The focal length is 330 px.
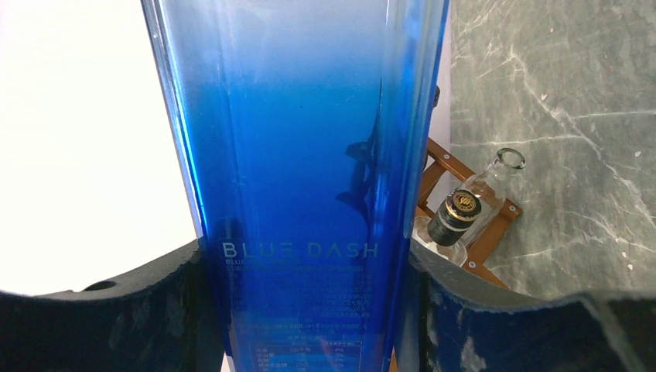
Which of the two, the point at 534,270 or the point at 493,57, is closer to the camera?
the point at 534,270

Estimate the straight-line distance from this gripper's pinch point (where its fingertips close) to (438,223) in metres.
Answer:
0.174

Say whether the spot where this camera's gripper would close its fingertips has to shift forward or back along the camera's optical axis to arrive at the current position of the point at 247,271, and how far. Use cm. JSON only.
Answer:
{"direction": "back", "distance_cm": 4.6}

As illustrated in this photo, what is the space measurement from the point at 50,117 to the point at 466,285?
2.459ft

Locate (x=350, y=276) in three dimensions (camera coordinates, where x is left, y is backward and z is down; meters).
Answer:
(-0.006, -0.086, 0.023)

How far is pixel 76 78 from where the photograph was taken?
60.2cm

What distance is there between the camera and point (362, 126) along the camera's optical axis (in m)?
0.087

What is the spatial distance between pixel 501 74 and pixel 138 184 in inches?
24.92

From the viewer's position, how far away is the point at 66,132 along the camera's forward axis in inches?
23.28

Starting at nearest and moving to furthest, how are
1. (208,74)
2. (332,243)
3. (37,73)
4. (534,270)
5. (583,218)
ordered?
(208,74)
(332,243)
(583,218)
(534,270)
(37,73)

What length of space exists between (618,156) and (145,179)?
2.202ft

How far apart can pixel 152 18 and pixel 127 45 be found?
685 mm

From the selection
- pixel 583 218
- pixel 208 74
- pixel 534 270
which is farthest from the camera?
pixel 534 270

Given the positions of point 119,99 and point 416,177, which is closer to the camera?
point 416,177

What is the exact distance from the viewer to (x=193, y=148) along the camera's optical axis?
88mm

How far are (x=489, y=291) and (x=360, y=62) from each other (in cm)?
6.0

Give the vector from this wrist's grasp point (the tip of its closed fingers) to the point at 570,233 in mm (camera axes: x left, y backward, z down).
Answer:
(-254, -188, 29)

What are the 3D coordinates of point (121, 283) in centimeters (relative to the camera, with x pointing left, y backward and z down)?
(5.0, -8.0, 2.3)

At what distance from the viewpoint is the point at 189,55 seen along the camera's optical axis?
78 millimetres

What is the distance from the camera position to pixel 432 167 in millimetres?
451

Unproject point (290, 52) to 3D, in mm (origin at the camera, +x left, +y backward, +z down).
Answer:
(9, -79, -32)

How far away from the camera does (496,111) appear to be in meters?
0.492

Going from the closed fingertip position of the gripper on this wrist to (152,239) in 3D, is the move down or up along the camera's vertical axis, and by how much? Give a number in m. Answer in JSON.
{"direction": "down", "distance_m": 0.077}

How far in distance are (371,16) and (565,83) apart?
38.5 cm

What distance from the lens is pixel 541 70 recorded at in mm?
399

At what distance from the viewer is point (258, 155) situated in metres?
0.089

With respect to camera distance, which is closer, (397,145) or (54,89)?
(397,145)
